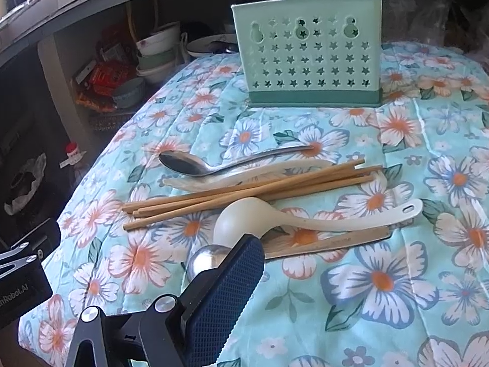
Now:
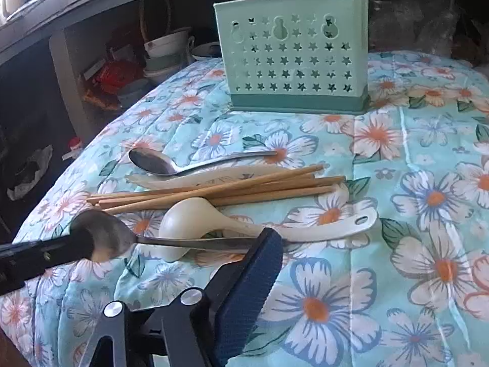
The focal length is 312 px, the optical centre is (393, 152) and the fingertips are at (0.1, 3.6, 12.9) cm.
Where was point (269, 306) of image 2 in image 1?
[342, 285]
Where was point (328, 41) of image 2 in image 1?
[349, 41]
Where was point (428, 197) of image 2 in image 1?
[453, 178]
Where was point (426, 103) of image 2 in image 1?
[435, 94]
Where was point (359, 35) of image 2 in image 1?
[376, 34]
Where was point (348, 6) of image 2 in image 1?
[368, 8]
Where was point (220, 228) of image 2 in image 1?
[280, 224]
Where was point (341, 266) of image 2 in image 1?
[397, 242]
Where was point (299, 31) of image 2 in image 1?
[320, 31]
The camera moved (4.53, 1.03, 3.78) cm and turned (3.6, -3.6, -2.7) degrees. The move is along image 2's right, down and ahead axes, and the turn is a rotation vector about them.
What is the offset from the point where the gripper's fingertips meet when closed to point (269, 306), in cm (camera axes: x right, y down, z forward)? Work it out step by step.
Match in image 1: (342, 285)
Lens distortion: too large to triangulate
Depth by eye: about 15.5 cm
Right of the camera: about -7.2 cm
Down from the camera: about 8.9 cm
From the fingertips = (right, down, depth) - fingertips = (-7.2, 8.9, 15.5) - (0.1, 3.6, 12.9) = (-7.3, 5.3, 2.6) cm
Is that point where the fingertips would close? no
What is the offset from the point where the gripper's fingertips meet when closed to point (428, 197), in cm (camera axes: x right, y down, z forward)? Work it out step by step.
Match in image 1: (453, 178)
Lens distortion: small
With the camera's turn undone = (453, 178) rotated by (-3.6, 3.6, 2.7) degrees = (472, 202)
Disparity in x = 472 - 428 = 44 px
Pixels from centre = 472 - 393 = 79 px
Depth = (focal length * move right - pixels from centre * move ahead) / disparity = (312 * 4.53 - 79 * 3.78) / 44 = (1413.36 - 298.62) / 44 = 1114.74 / 44 = 25.3 cm
Right of the camera = (x - centre x) * depth / focal length = (428 - 393) * 25.3 / 312 = 2.8 cm
Down from the camera = (y - centre y) * depth / focal length = (197 - 152) * 25.3 / 312 = 3.6 cm
From the fingertips = (right, down, depth) - fingertips = (2.8, 3.6, 25.3) - (0.1, 3.6, 12.9) = (2.7, 0.0, 12.4) cm
Is that point where the fingertips would close? no
